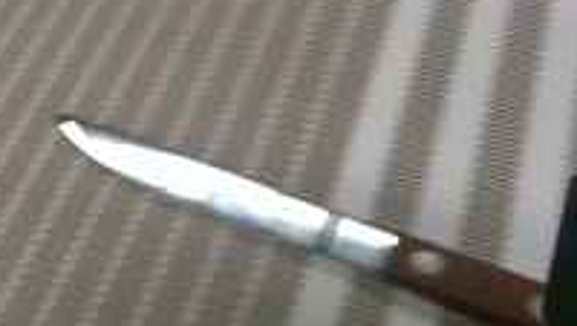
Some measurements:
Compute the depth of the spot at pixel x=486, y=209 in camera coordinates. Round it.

That's 18 cm.

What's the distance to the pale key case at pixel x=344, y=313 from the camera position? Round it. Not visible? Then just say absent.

absent

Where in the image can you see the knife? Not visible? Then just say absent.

x=261, y=203

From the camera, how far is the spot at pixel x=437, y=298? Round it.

16 cm or so.

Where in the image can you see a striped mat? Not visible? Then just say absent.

x=217, y=33

